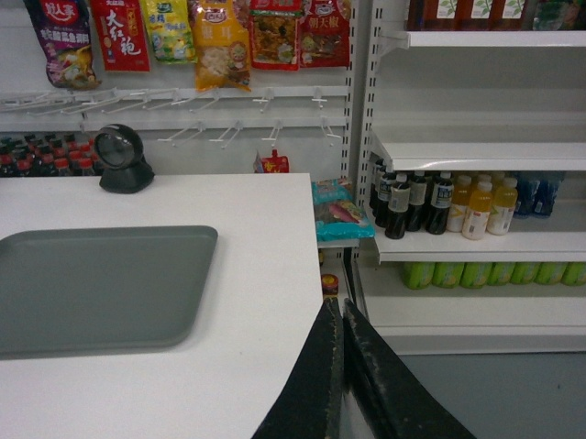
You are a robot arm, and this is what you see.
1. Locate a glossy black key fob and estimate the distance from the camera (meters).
The camera can't see the glossy black key fob from here.
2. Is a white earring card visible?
no
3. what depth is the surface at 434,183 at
1.109 metres
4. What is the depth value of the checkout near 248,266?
0.542 metres
